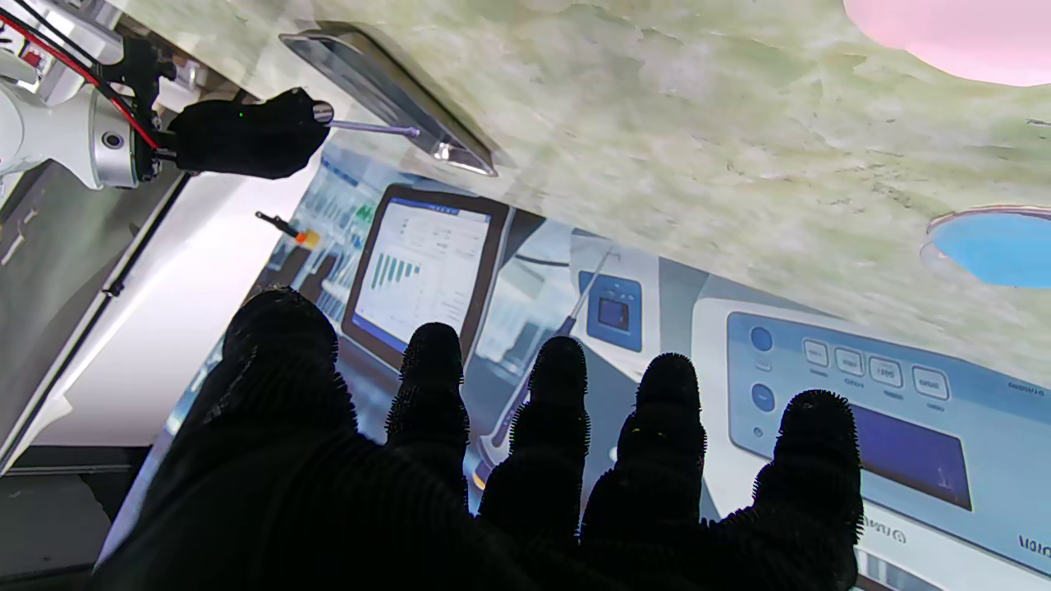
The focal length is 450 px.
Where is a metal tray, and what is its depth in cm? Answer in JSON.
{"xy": [386, 89], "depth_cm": 38.0}
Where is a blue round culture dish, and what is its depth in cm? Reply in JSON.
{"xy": [993, 247], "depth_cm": 21.1}
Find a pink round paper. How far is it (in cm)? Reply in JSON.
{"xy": [953, 34], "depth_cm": 12.8}
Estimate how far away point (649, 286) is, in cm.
63.8
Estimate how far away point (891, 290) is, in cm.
29.9
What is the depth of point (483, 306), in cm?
77.2
